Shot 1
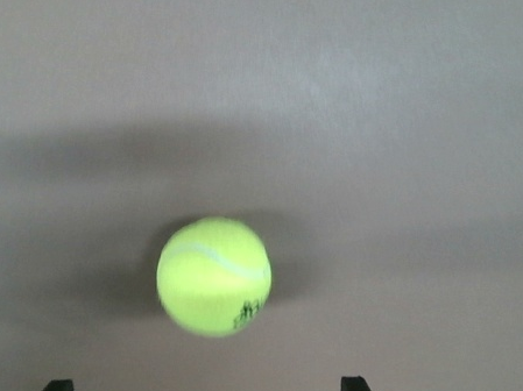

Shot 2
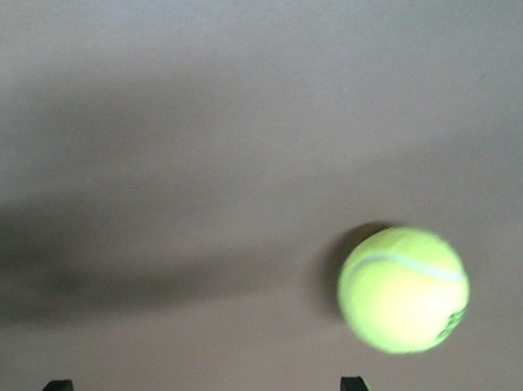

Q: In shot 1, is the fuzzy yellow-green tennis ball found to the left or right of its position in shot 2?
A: left
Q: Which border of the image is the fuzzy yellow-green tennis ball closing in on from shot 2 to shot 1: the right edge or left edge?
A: left edge
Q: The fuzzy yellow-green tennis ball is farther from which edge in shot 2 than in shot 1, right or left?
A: left
